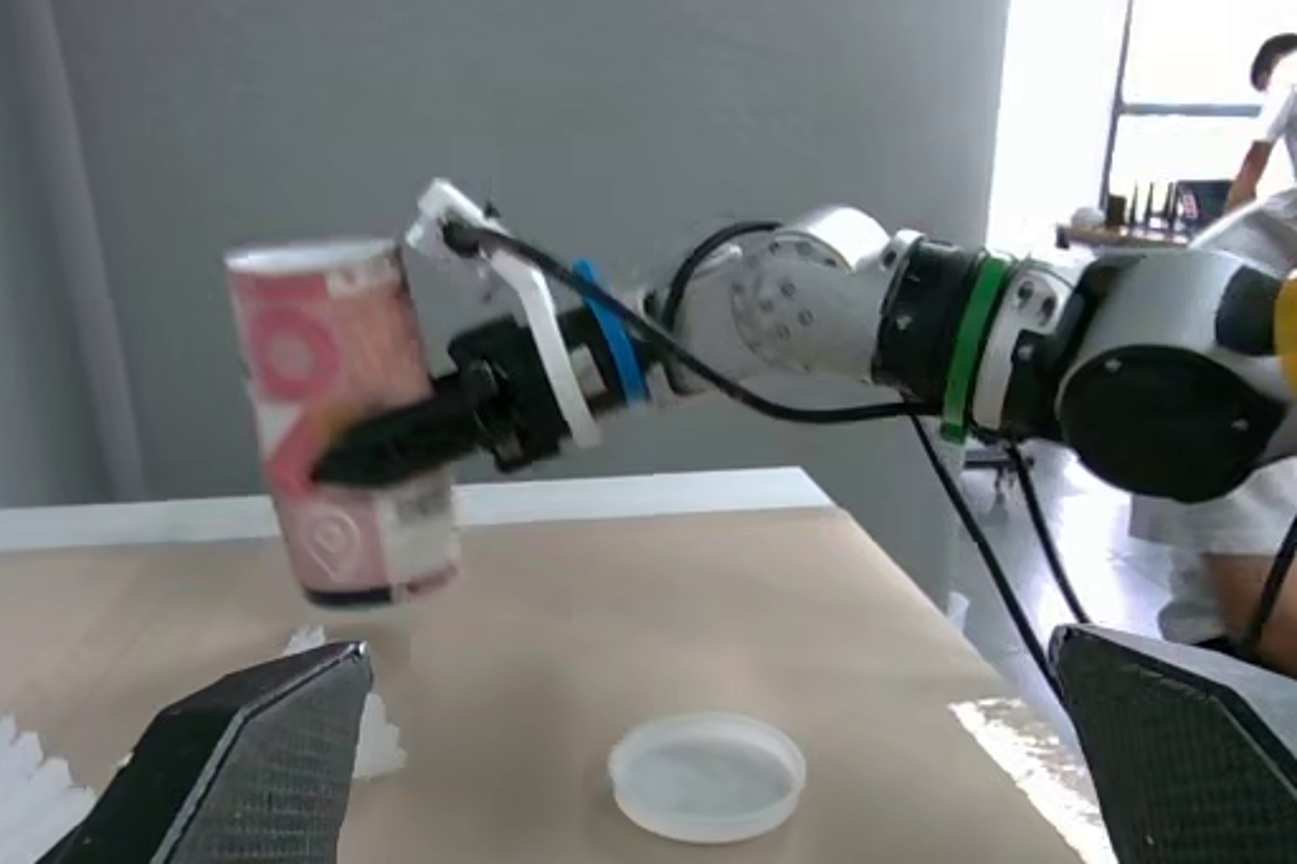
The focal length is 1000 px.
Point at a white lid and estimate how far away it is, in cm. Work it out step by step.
Location: (700, 779)
Endpoints: (611, 777), (804, 777)
Size in pixels = 804 - 611 = 193 px
Physical size ~ 6.7 cm
Distance from the camera = focal length * physical size / size in pixels = 1000 * 6.7 / 193 = 34.7 cm
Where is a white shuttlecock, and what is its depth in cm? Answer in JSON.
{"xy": [3, 804], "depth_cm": 29.6}
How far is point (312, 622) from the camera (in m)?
0.479
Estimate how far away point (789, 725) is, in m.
0.389
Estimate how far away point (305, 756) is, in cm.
8.3
